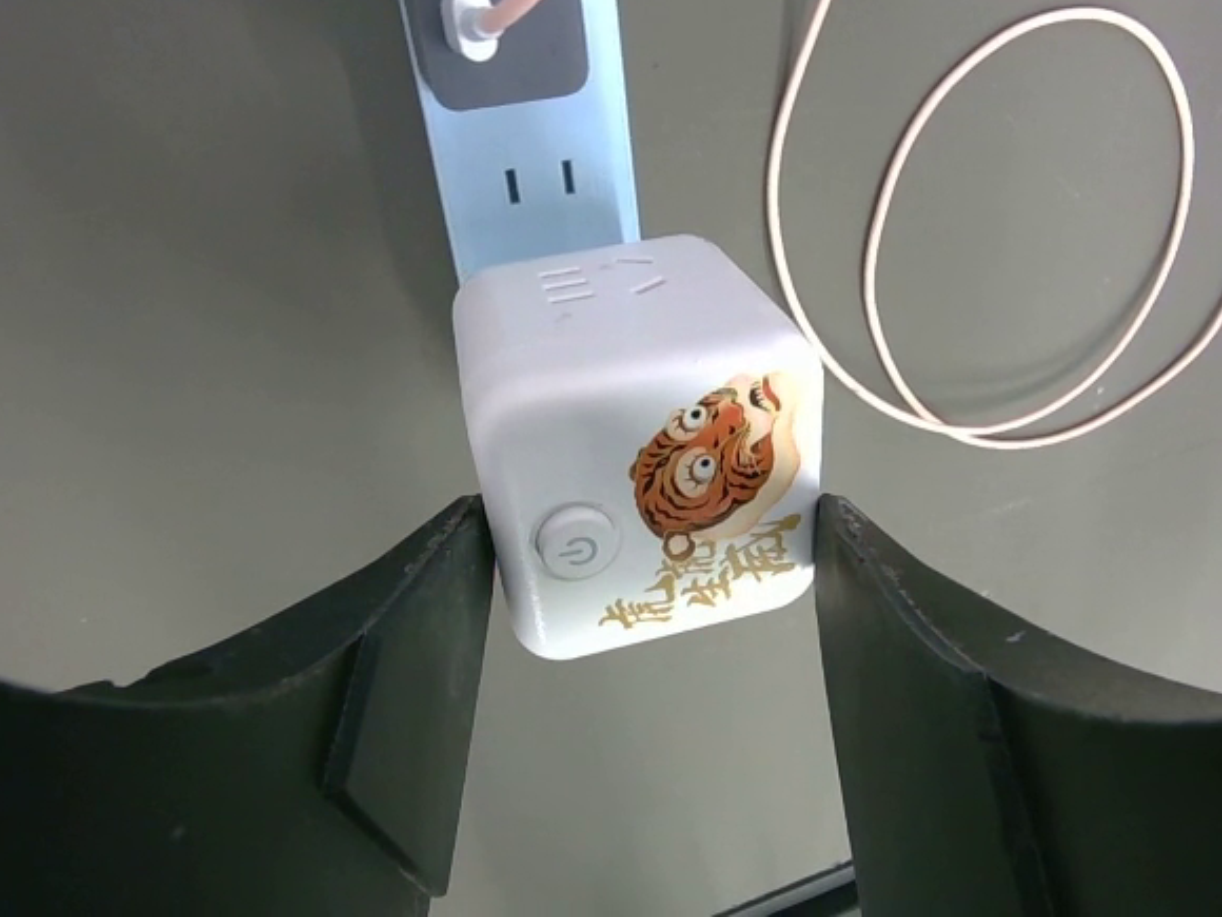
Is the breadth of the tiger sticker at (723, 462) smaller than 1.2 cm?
No.
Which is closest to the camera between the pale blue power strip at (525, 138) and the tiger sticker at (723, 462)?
The tiger sticker.
